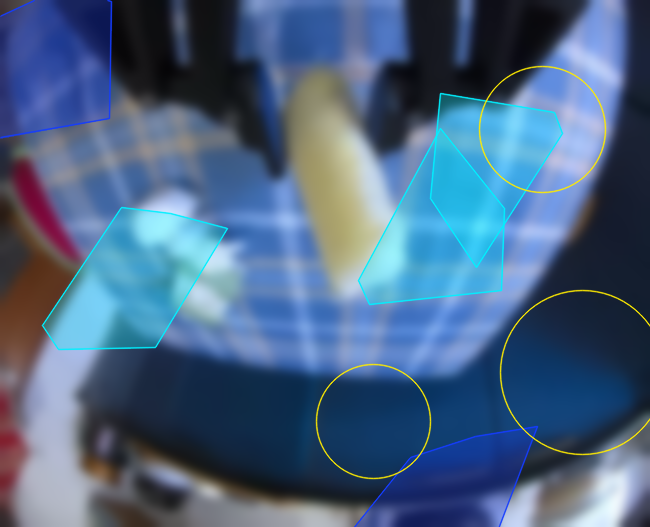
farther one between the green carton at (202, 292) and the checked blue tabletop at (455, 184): green carton
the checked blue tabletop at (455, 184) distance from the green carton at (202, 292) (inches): 9.1
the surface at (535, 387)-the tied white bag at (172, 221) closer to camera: tied white bag at (172, 221)
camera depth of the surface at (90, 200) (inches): 7.7
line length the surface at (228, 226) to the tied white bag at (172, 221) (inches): 2.0
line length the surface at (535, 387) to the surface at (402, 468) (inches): 12.2
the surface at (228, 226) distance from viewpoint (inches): 8.2
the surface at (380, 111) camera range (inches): 2.8
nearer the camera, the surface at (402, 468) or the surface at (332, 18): surface at (332, 18)
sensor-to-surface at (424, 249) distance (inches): 8.2
